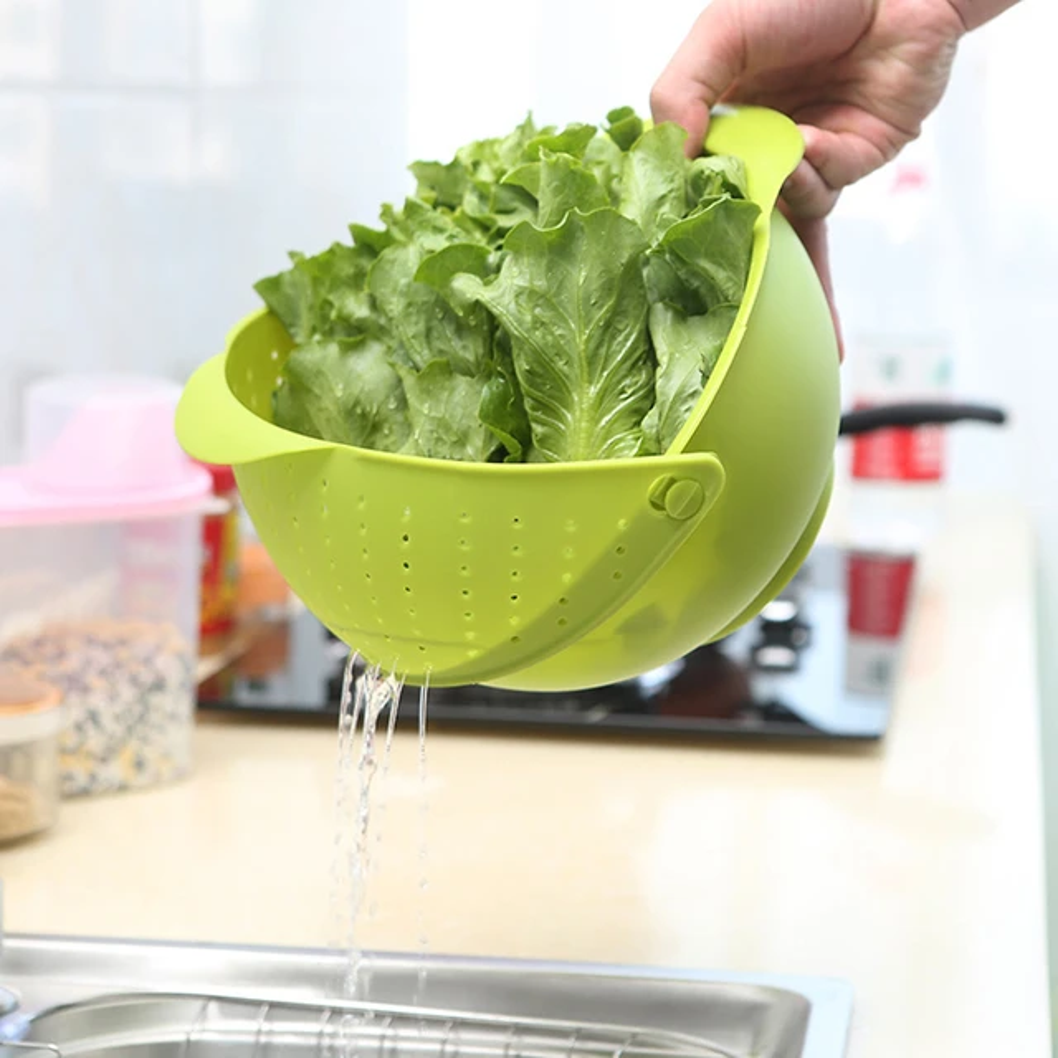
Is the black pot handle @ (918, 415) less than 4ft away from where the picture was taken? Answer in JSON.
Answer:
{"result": false}
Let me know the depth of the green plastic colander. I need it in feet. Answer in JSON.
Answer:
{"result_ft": 3.5}
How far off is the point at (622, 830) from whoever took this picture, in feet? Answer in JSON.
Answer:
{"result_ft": 4.8}
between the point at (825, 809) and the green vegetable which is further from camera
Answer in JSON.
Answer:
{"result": "point at (825, 809)"}
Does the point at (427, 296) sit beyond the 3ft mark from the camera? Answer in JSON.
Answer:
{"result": true}
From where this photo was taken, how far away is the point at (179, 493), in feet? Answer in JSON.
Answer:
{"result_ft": 4.9}
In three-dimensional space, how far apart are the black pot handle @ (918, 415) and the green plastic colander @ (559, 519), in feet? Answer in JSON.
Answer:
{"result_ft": 3.5}
